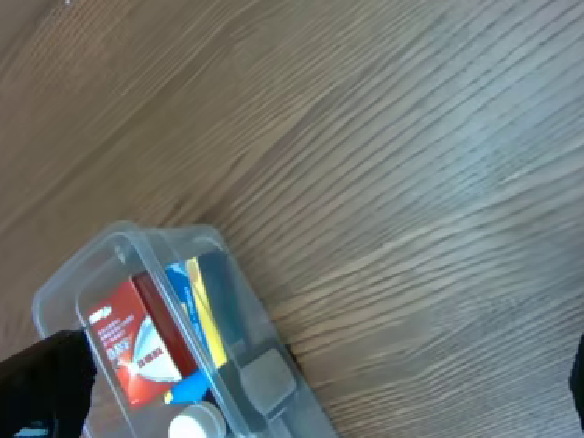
How far laterally do the gripper fingers have to travel to be aligned with the white cap located at column 197, row 430? (Unit: cm) Number only. Use signs: + is right.
=> -7.9
Along the gripper's pointing direction, how far is the fingertip plane from the white cap located at column 197, row 430? (Unit: cm) Number only.
=> 14.0
Please tell me if, in the camera image, the end effector must shift up or down to be aimed at the white cap located at column 197, row 430.
=> down
